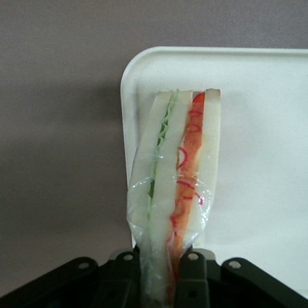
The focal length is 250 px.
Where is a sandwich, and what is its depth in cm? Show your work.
Location: (175, 173)
Edges: (128, 191), (211, 202)
Span in the image = sqrt((211 - 128)^2 + (202 - 191)^2) = 84 px
Actual span ≈ 4.6 cm
Depth = focal length * actual span / span in the image = 250 * 4.6 / 84 = 13.7 cm
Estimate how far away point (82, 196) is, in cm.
24.6
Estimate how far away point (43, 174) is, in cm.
23.8
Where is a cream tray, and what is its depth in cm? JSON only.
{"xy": [300, 160], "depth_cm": 22.4}
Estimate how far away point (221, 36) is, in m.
0.192
